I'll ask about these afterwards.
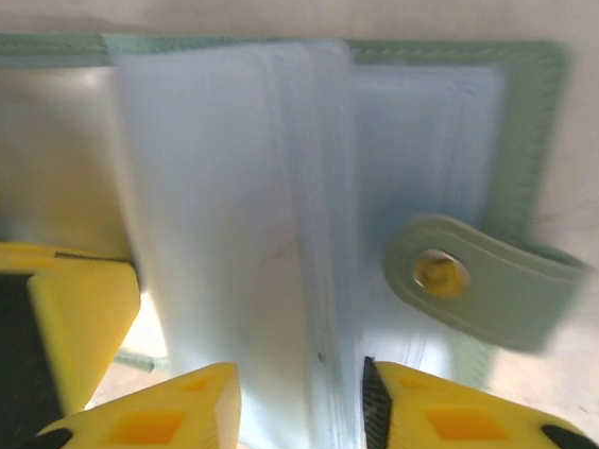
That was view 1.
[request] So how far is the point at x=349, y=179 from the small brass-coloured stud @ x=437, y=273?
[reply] 2.8 centimeters
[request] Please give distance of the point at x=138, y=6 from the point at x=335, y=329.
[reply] 9.3 centimeters
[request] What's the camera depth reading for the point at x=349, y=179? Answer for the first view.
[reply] 9.2 centimeters
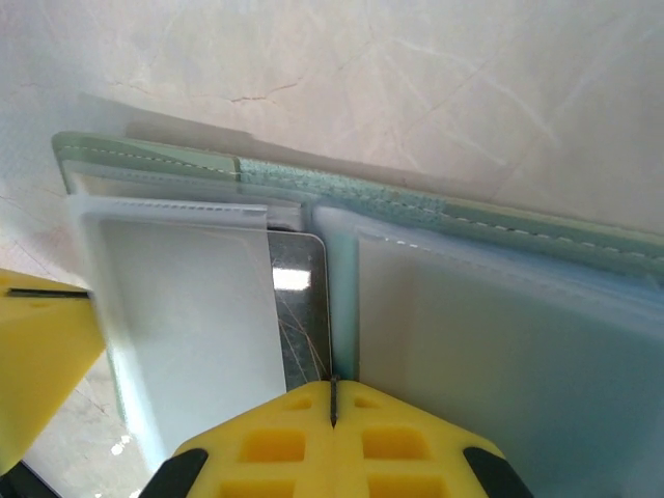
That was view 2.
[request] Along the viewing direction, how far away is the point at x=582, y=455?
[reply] 7.3 centimeters
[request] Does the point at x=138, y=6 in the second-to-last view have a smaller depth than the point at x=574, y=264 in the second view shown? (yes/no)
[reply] no
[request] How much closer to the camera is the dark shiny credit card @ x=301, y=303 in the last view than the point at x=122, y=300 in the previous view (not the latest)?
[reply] 2.6 centimeters
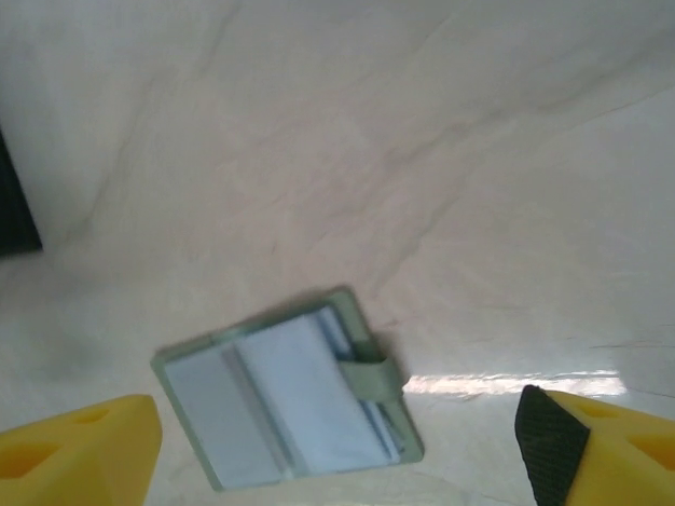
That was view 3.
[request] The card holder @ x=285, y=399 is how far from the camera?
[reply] 24.3 centimeters
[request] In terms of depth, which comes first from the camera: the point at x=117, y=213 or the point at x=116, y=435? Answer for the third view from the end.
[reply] the point at x=116, y=435
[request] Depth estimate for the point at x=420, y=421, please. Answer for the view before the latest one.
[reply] 7.0 centimeters
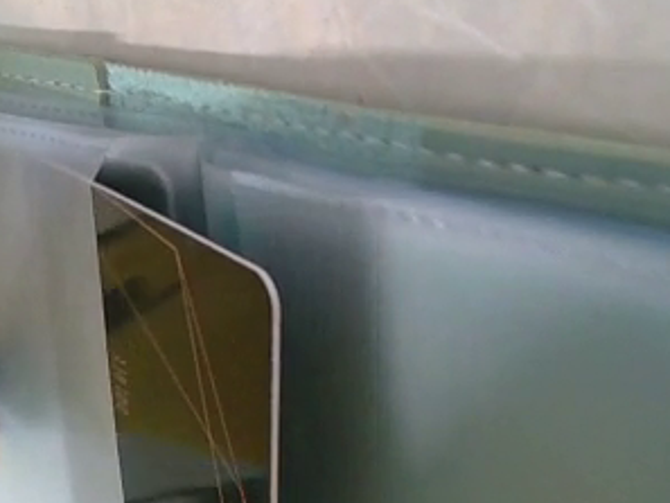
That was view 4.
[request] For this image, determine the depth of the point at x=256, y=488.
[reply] 9.6 centimeters
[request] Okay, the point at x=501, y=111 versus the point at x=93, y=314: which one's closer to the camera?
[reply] the point at x=501, y=111
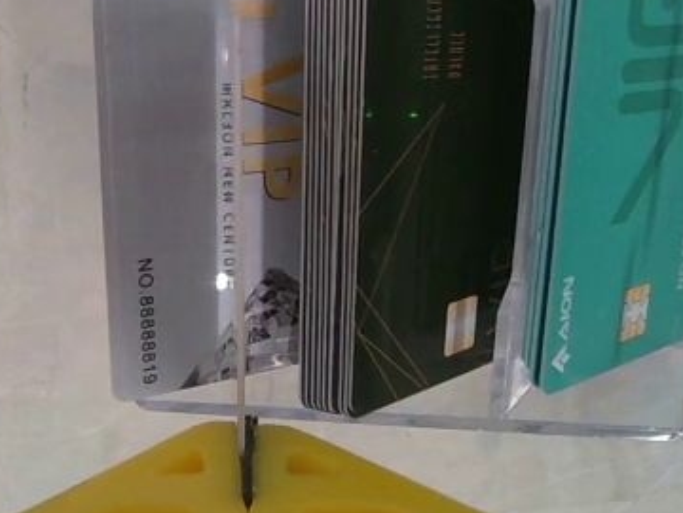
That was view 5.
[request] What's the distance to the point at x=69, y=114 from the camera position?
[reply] 19.3 centimeters
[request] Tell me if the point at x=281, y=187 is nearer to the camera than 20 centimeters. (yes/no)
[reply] yes
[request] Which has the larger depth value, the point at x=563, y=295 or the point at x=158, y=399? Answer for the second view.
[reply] the point at x=158, y=399
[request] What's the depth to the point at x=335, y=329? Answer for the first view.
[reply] 10.8 centimeters
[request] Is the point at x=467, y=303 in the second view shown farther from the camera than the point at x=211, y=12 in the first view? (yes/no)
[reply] no
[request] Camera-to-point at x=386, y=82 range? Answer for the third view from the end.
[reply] 18.9 centimeters
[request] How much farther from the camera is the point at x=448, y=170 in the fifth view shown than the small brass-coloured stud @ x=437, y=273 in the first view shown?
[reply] 3.9 centimeters
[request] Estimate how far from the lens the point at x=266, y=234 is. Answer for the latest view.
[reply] 14.0 centimeters
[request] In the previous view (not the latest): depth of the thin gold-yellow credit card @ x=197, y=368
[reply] 10.0 centimeters
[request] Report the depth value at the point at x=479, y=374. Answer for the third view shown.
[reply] 20.9 centimeters
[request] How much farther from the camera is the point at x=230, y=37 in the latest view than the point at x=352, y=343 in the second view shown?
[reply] 3.6 centimeters
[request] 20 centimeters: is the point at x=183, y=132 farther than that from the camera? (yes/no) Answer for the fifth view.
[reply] no
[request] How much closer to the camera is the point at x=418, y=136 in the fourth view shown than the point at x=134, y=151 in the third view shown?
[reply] 16.2 centimeters
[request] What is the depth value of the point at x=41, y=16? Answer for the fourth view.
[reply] 11.3 centimeters
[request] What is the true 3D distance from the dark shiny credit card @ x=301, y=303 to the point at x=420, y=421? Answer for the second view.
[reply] 3.4 centimeters
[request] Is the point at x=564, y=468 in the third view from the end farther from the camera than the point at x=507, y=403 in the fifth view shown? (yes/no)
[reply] no
